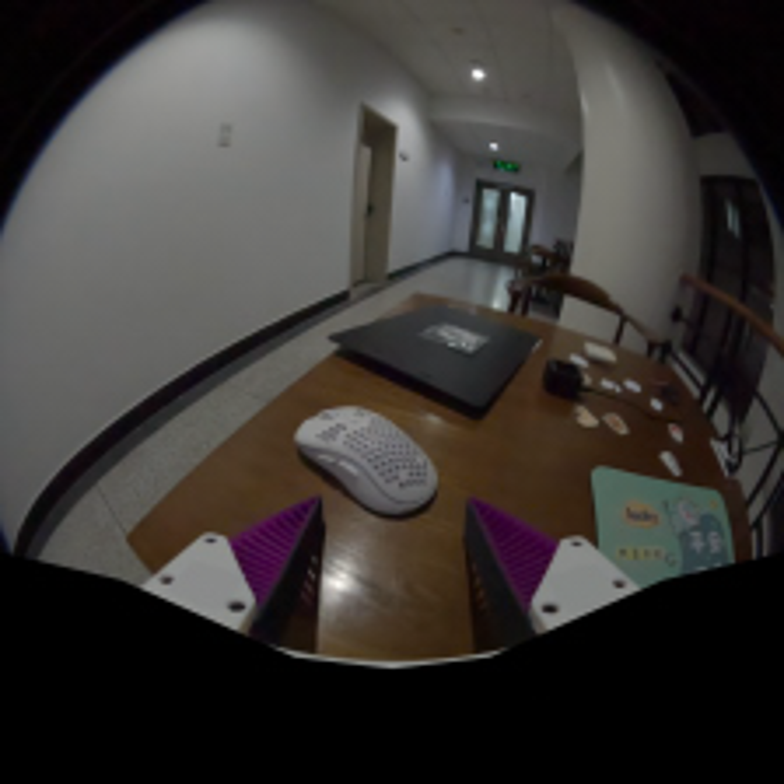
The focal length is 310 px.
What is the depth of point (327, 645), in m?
0.12
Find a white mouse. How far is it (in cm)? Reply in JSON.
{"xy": [362, 449], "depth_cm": 21.3}
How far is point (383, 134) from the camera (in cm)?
260.5
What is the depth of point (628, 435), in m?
0.29
